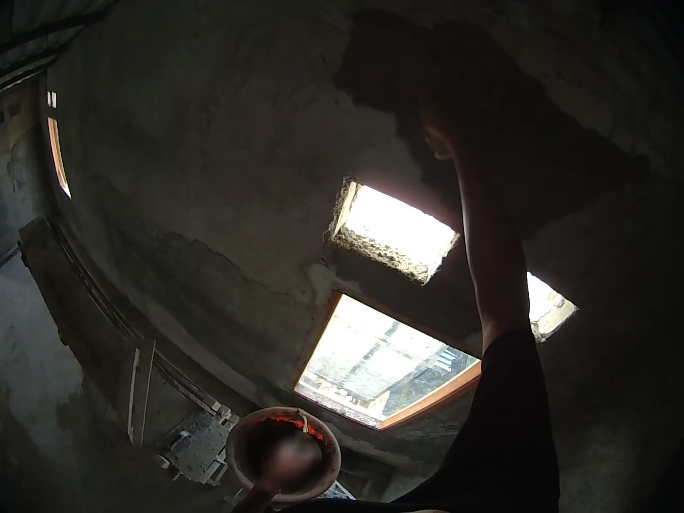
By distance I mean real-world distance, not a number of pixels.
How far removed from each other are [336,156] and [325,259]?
341mm

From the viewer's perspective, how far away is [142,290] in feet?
6.007

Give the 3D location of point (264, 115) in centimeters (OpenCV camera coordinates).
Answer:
(-20.0, -38.0, 61.2)

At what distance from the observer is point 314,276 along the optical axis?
916 mm

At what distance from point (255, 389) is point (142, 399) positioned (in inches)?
52.48

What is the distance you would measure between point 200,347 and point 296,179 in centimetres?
181.4

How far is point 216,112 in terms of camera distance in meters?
0.652

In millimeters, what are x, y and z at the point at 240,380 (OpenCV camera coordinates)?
(-858, 1078, 1966)

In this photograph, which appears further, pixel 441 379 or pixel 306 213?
pixel 441 379

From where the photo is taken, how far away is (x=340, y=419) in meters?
1.588

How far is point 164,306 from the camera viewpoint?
1735 mm

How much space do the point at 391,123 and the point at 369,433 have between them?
6.315ft

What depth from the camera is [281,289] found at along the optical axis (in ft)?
3.343

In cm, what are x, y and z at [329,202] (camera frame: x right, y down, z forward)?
(-3.3, -14.9, 72.0)

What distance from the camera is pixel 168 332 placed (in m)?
2.084

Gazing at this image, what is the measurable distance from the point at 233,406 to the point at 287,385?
1.304 meters

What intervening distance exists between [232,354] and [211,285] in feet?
2.249

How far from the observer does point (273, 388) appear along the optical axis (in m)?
1.746

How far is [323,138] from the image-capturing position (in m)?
0.606
